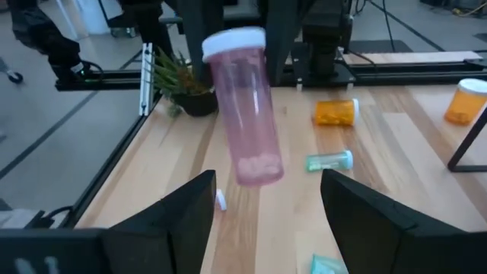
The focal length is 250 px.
Lengthwise, the pink bottle comes in at around 6.8 cm.
Measured from the camera, the pink bottle is 9.8 cm away.
Measured across, the pink bottle comes to 2.4 cm.
The picture puts the white cap @ <246, 37> at a depth of 9.8 cm.
